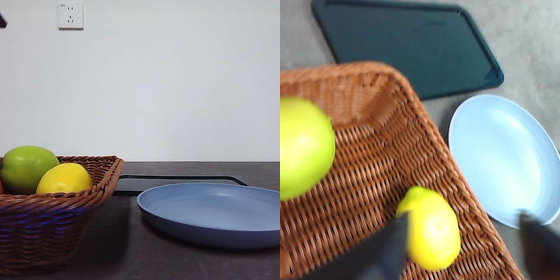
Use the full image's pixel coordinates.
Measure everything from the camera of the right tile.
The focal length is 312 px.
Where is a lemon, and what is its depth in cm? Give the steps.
Location: (432, 229)
Edges: (416, 185), (443, 268)
Size in pixels = √((443 - 416)² + (268 - 185)²) = 87 px
Actual size ≈ 7.9 cm
Distance from the camera = focal length × actual size / size in pixels = 312 × 7.9 / 87 = 28.3 cm
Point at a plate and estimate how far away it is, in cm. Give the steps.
Location: (507, 160)
Edges: (471, 96), (547, 224)
Size in pixels = √((547 - 471)² + (224 - 96)²) = 149 px
Actual size ≈ 20.6 cm
Distance from the camera = focal length × actual size / size in pixels = 312 × 20.6 / 149 = 43.1 cm
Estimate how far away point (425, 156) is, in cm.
33.0
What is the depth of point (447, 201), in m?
0.324
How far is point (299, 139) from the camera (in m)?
0.233
